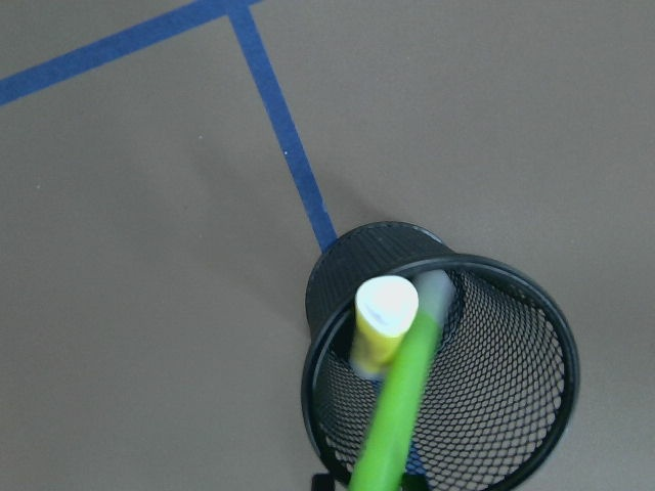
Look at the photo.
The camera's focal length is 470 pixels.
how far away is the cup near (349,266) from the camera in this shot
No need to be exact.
0.20 m.
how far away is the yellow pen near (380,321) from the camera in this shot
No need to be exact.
0.14 m.
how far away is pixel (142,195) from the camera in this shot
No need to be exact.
0.23 m.
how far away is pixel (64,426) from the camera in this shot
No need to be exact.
0.24 m.
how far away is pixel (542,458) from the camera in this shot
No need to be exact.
0.17 m.
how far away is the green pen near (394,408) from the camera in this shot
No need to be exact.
0.14 m.
